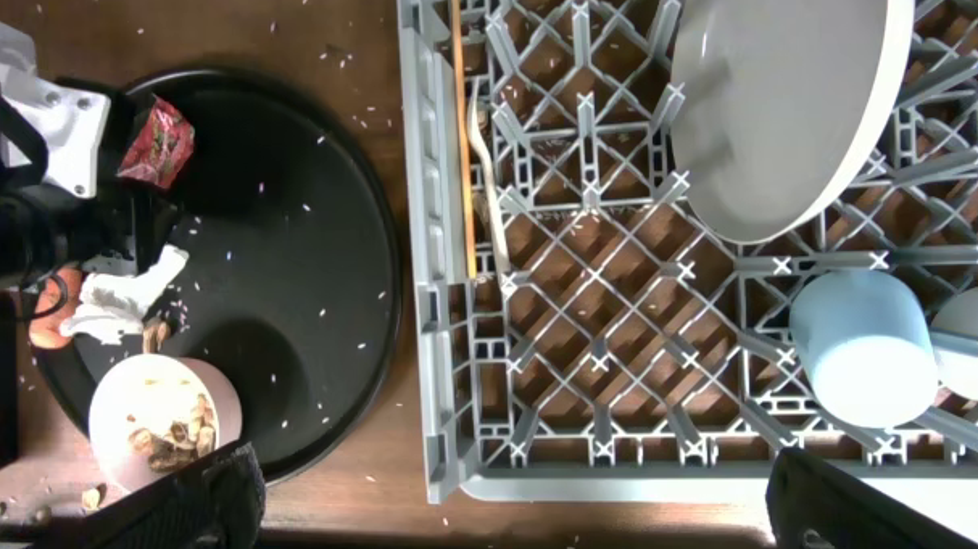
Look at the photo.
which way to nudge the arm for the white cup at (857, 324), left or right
Right
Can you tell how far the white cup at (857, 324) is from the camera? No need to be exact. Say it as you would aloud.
Twenty-nine centimetres
